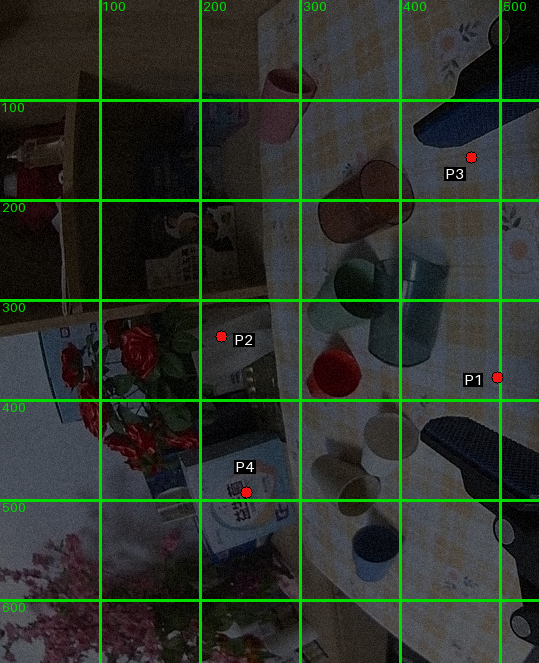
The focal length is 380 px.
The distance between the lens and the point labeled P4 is 85 centimeters.
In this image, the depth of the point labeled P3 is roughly 28 centimeters.
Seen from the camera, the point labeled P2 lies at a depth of 69 centimeters.
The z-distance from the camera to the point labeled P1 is 30 centimeters.
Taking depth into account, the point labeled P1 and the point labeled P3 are 21 centimeters apart.
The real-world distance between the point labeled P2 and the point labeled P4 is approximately 41 centimeters.
